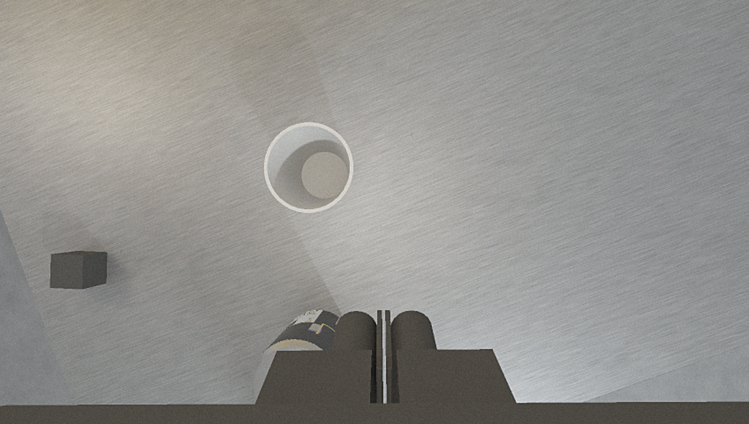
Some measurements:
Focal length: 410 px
Q1. The block, relative to the gripper: left side or right side?
A1. Left.

Q2. Are my fingertips within 25 centimetres of the cup? True or false?
A2. False.

Q3. Side offset from my fingertips to the spot at pixel (x=575, y=322)?
A3. 20.4 centimetres to the right.

Q4. How far must the arm move sideways so the gripper is aligned with the spot at pixel (x=414, y=48)?
A4. 3.5 centimetres to the right.

Q5. My camera shows the spot at pixel (x=414, y=48); should I move up or down in this frame to point straight at it?
A5. Up.

Q6. Based on this wrist cam shot, is the spot at pixel (x=305, y=277) left of where the TCP is now? True or false?
A6. True.

Q7. In the approach direction, what's the distance between the fingertips and the spot at pixel (x=305, y=277)?
A7. 30.2 centimetres.

